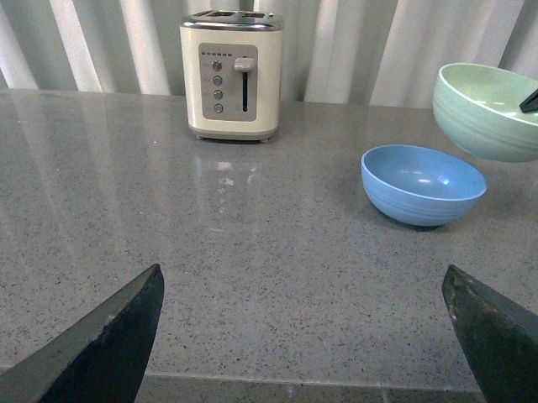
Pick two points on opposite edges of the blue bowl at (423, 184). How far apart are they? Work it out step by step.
True span ≈ 11.7 cm
Edges: (362, 173), (478, 199)
Span in pixels = √((478 − 362)² + (199 − 173)²) = 119 px
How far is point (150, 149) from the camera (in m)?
0.535
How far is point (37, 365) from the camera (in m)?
0.062
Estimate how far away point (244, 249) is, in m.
0.333
